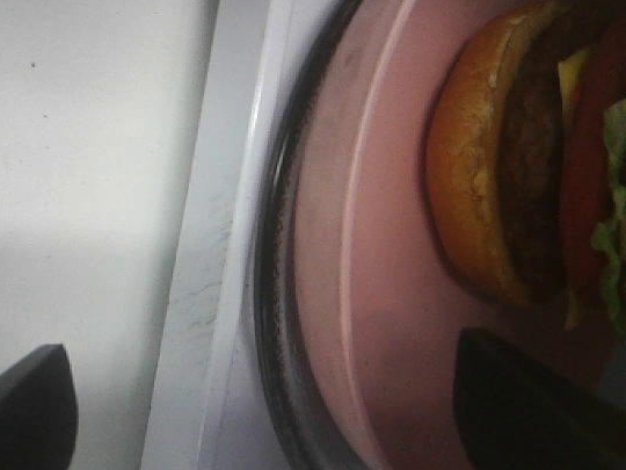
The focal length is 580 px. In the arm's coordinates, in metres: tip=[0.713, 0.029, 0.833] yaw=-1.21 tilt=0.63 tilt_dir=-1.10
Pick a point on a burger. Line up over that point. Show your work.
Burger: pixel (506, 202)
Going straight down, the gripper lands at: (96, 261)
Gap right in the picture ≈ 0.100 m
Gap up in the picture ≈ 0.021 m
Picture right, in the arm's axes = (cos(yaw), sin(yaw)) = (cos(-1.21), sin(-1.21)) = (0.353, -0.936)
Picture up, in the arm's axes = (-sin(yaw), cos(yaw)) = (0.936, 0.353)
Move = gap right × picture right + gap up × picture up = 0.100 × (0.353, -0.936) + 0.021 × (0.936, 0.353) = (0.055, -0.086) m
Target = tip + move = (0.713, 0.029) + (0.055, -0.086) = (0.768, -0.057) m
Length of the move = √(0.055² + (-0.086)²) = 0.102 m
Lined up before moving (within 0.02 m)? 0.102 ≥ 0.02, so no
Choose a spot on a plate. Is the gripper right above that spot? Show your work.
Plate: pixel (371, 317)
Going straight down, the gripper lands at: (96, 261)
Gap right in the picture ≈ 0.075 m
Gap up in the picture ≈ -0.021 m
Picture right, in the arm's axes = (cos(yaw), sin(yaw)) = (cos(-1.21), sin(-1.21)) = (0.353, -0.936)
Picture up, in the arm's axes = (-sin(yaw), cos(yaw)) = (0.936, 0.353)
Move = gap right × picture right + gap up × picture up = 0.075 × (0.353, -0.936) + (-0.021) × (0.936, 0.353) = (0.007, -0.078) m
Target = tip + move = (0.713, 0.029) + (0.007, -0.078) = (0.720, -0.049) m
Length of the move = √(0.007² + (-0.078)²) = 0.078 m
Lined up (within 0.02 m)? 0.078 ≥ 0.02, so no
